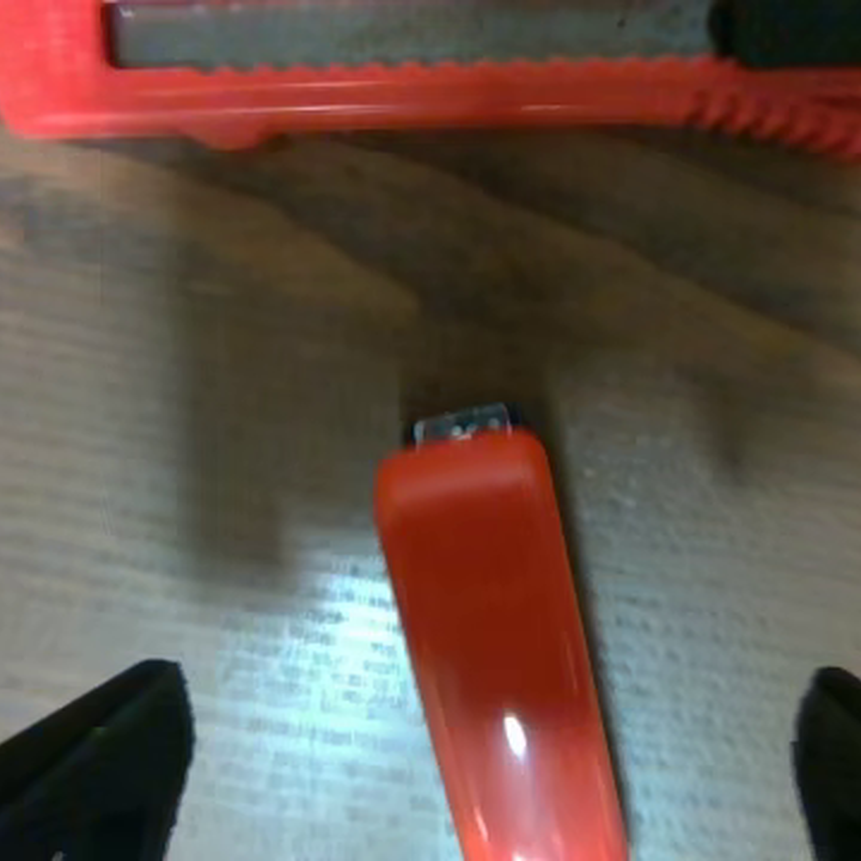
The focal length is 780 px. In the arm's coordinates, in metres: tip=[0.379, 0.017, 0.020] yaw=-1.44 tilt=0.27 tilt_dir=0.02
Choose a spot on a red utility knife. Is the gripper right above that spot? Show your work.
Red utility knife: pixel (469, 527)
Spot straight below the gripper: (481, 706)
Error right in the picture: about -0.002 m
Error up in the picture: about 0.026 m
Picture right, in the arm's axes = (cos(yaw), sin(yaw)) = (cos(-1.44), sin(-1.44)) = (0.130, -0.991)
Picture up, in the arm's axes = (-sin(yaw), cos(yaw)) = (0.991, 0.130)
Move = error right * picture right + error up * picture up = -0.002 * (0.130, -0.991) + 0.026 * (0.991, 0.130) = (0.026, 0.005) m
Goal = tip + move = (0.379, 0.017) + (0.026, 0.005) = (0.405, 0.022) m
Distance to move = sqrt(0.026^2 + 0.005^2) = 0.026 m
Lined up (within 0.02 m)? 0.026 >= 0.02, so no
